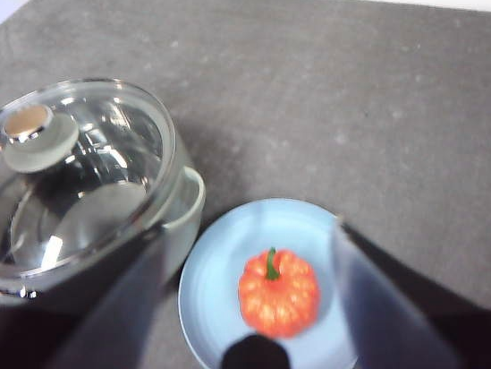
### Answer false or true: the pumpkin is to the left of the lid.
false

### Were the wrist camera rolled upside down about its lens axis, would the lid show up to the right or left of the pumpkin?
right

